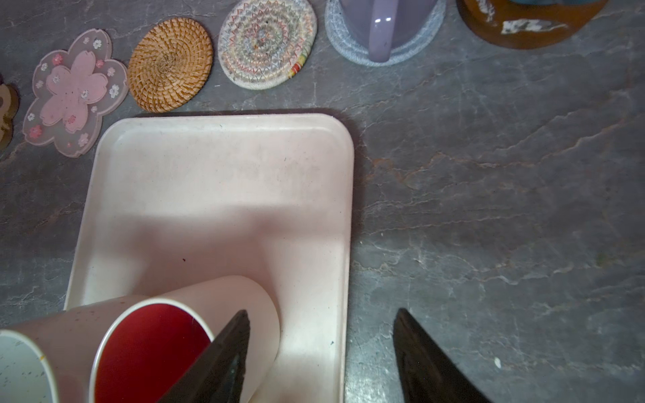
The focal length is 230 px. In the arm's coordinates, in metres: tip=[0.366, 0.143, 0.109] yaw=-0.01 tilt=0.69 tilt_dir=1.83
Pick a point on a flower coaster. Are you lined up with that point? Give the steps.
Flower coaster: pixel (79, 91)
Spot straight below the gripper: (341, 284)
Gap right in the image ≈ -0.311 m
Gap up in the image ≈ 0.202 m
Image right, in the arm's axes = (cos(yaw), sin(yaw)) = (cos(-0.01), sin(-0.01)) = (1.000, -0.010)
Image up, in the arm's axes = (-sin(yaw), cos(yaw)) = (0.010, 1.000)
Move = gap right · image right + gap up · image up = -0.311 · (1.000, -0.010) + 0.202 · (0.010, 1.000) = (-0.309, 0.205) m
Goal = tip + move = (0.366, 0.143) + (-0.309, 0.205) = (0.057, 0.348) m
Length of the move = √((-0.309)² + 0.205²) = 0.371 m
Lined up (within 0.02 m)? 0.371 ≥ 0.02, so no
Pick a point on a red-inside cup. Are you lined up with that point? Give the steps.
Red-inside cup: pixel (158, 340)
Spot straight below the gripper: (341, 284)
Gap right in the image ≈ -0.123 m
Gap up in the image ≈ -0.030 m
Image right, in the arm's axes = (cos(yaw), sin(yaw)) = (cos(-0.01), sin(-0.01)) = (1.000, -0.010)
Image up, in the arm's axes = (-sin(yaw), cos(yaw)) = (0.010, 1.000)
Move = gap right · image right + gap up · image up = -0.123 · (1.000, -0.010) + (-0.030) · (0.010, 1.000) = (-0.123, -0.029) m
Goal = tip + move = (0.366, 0.143) + (-0.123, -0.029) = (0.243, 0.114) m
Length of the move = √((-0.123)² + (-0.029)²) = 0.126 m
Lined up (within 0.02 m)? 0.126 ≥ 0.02, so no
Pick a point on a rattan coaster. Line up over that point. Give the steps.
Rattan coaster: pixel (171, 60)
Spot straight below the gripper: (341, 284)
Gap right in the image ≈ -0.180 m
Gap up in the image ≈ 0.217 m
Image right, in the arm's axes = (cos(yaw), sin(yaw)) = (cos(-0.01), sin(-0.01)) = (1.000, -0.010)
Image up, in the arm's axes = (-sin(yaw), cos(yaw)) = (0.010, 1.000)
Move = gap right · image right + gap up · image up = -0.180 · (1.000, -0.010) + 0.217 · (0.010, 1.000) = (-0.178, 0.219) m
Goal = tip + move = (0.366, 0.143) + (-0.178, 0.219) = (0.188, 0.362) m
Length of the move = √((-0.178)² + 0.219²) = 0.282 m
Already lined up (within 0.02 m)? 0.282 ≥ 0.02, so no
